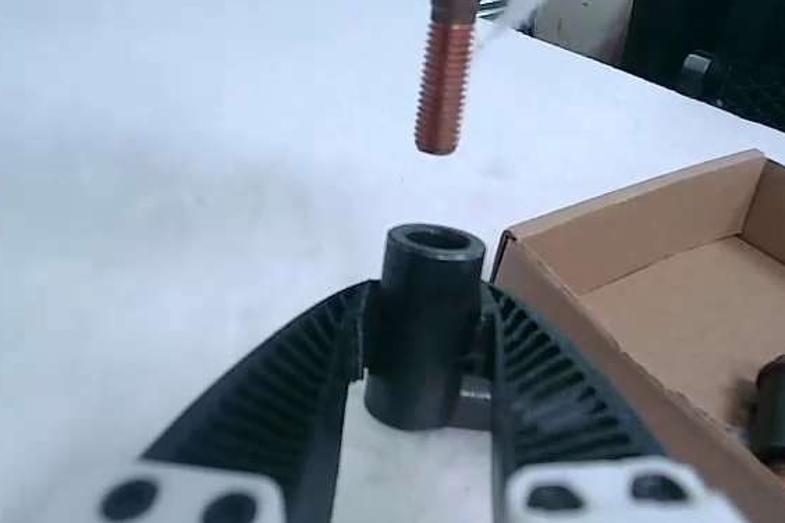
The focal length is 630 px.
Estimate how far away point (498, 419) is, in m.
0.090
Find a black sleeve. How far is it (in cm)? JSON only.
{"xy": [426, 328], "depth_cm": 11.8}
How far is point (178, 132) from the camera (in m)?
0.321
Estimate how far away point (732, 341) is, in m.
0.232
